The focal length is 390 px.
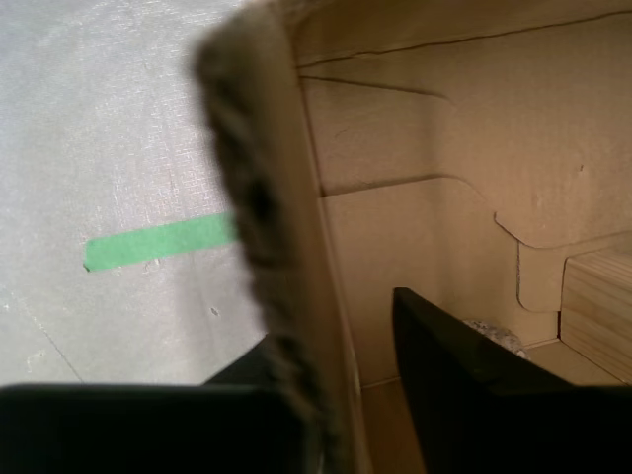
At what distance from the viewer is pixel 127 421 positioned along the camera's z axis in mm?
35

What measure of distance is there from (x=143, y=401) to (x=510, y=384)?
4.9 cm

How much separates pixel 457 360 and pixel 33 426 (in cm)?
5.7

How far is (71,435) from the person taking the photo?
0.04m

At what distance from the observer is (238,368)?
6.3 centimetres

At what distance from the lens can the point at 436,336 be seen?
74mm

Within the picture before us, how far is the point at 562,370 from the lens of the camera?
21.2 cm

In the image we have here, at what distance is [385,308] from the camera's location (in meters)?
0.21

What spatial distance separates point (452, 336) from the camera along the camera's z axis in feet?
0.24

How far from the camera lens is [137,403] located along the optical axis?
1.35 inches

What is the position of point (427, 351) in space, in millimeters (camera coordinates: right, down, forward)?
(21, 22, 78)

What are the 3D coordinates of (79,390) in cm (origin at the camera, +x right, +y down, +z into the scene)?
(-2.2, 1.3, 3.4)

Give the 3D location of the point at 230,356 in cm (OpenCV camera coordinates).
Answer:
(-5.3, 6.5, 21.7)

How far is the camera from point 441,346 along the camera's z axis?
0.232ft
